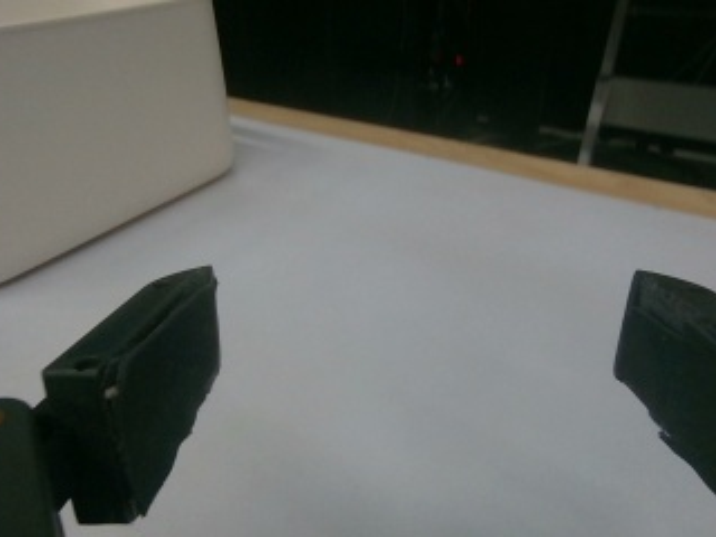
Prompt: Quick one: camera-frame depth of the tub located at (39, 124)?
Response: 0.295 m

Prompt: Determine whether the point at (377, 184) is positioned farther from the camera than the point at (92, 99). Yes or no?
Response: yes

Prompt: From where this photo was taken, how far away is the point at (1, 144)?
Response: 0.282 m

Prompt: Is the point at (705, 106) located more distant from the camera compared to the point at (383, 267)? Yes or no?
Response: yes

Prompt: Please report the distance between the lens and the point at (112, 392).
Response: 0.062 m

